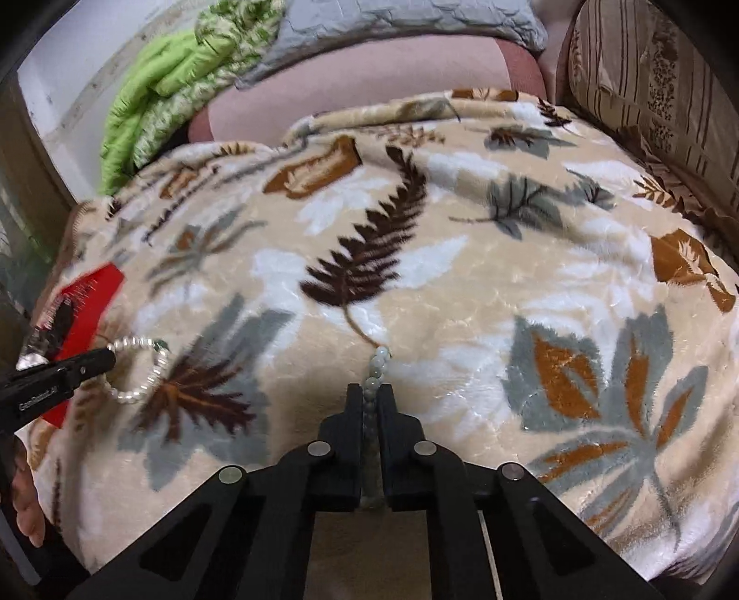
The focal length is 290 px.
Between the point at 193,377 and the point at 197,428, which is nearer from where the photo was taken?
the point at 197,428

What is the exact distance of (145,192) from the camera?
48.2cm

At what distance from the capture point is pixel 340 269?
0.201 metres

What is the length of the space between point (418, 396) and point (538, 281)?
0.105m

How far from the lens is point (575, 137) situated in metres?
0.295

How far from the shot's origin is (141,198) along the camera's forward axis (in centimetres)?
47.7

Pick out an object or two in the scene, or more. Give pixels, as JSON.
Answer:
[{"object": "grey pillow", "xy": [393, 16]}, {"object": "pale green bead bracelet", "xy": [377, 366]}, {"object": "striped cushion", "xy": [657, 91]}, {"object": "green quilt", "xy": [152, 91]}]

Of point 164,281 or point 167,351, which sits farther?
point 164,281

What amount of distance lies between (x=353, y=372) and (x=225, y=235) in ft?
0.744

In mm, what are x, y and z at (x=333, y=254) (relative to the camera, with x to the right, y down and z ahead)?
(-27, -35, 216)

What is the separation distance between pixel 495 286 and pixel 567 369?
2.65 inches

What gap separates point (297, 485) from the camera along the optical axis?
0.182 feet

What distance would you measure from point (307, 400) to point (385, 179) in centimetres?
22.9

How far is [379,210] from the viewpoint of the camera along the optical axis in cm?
24.2

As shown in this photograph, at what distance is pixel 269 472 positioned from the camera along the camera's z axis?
0.063 meters

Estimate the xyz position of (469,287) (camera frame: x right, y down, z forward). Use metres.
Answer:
(0.061, -0.008, 0.166)

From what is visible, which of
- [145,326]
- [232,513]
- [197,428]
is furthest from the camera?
[145,326]

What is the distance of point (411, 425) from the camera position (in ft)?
0.270
